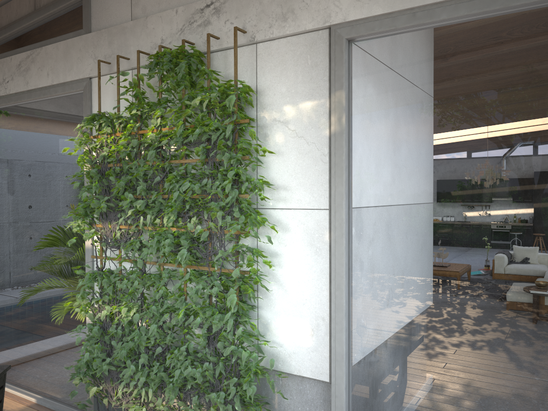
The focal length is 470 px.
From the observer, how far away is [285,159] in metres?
2.69

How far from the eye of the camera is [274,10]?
105 inches

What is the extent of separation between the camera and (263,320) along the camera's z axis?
2796 mm

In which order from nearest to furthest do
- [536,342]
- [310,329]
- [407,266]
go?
[536,342]
[407,266]
[310,329]

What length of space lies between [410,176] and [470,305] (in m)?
0.67

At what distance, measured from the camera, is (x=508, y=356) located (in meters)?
2.12

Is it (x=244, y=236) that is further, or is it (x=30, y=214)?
(x=30, y=214)

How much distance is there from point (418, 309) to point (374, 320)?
0.80 feet

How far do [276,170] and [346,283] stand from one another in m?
0.75

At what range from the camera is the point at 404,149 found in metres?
2.35

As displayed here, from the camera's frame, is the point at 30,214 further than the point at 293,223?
Yes

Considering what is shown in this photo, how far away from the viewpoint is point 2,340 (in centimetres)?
438

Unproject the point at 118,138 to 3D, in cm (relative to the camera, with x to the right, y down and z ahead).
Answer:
(-106, -46, 323)

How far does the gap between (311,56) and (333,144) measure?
0.51 metres

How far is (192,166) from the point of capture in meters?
2.95

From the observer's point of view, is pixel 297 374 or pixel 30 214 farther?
pixel 30 214

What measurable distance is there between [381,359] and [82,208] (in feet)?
7.28

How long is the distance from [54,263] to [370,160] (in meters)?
2.84

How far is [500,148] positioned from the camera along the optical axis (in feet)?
6.94

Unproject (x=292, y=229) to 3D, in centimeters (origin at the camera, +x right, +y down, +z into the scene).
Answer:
(10, 13, 268)

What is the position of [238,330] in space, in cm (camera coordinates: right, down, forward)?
(-20, 70, 266)

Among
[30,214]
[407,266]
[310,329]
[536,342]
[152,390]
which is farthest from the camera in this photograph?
[30,214]

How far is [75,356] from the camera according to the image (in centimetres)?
380
